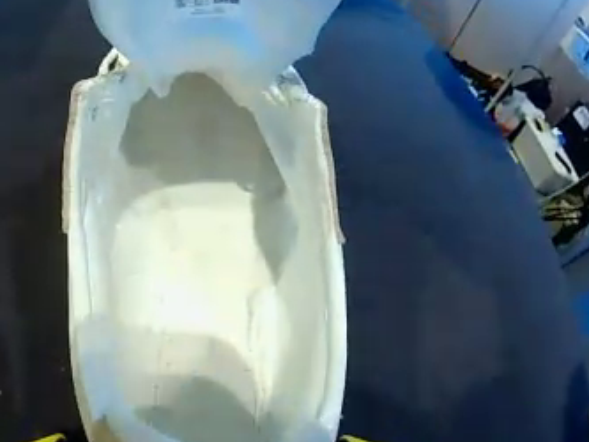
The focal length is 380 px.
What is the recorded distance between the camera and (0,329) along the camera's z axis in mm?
143

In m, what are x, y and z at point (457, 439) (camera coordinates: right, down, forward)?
(0.110, 0.125, 0.189)

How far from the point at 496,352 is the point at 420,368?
7.7 cm

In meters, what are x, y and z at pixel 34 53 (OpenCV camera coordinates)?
(-0.227, -0.176, 0.268)

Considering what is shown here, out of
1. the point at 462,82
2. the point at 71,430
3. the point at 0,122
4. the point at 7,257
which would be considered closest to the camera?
the point at 71,430

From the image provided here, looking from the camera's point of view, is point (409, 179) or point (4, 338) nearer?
point (4, 338)

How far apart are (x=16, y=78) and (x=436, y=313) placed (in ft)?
1.236

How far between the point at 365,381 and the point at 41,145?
10.07 inches

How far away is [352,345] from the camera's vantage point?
7.86 inches

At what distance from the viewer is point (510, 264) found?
0.285 metres

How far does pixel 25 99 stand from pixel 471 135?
0.422 metres

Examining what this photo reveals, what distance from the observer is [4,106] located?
224 mm

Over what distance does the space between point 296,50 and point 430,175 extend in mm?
205

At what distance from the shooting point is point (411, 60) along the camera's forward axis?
429 mm

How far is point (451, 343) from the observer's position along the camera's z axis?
222mm

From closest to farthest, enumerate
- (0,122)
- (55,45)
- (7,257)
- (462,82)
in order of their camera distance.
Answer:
(7,257), (0,122), (55,45), (462,82)

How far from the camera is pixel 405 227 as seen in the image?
0.856 ft

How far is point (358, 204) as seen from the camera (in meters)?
0.257

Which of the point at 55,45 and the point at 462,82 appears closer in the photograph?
the point at 55,45

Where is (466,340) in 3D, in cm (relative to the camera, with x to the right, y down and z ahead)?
(12.1, 7.3, 22.8)

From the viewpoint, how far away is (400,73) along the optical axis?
396mm

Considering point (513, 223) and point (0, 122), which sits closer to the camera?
point (0, 122)

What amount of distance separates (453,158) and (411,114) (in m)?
0.058
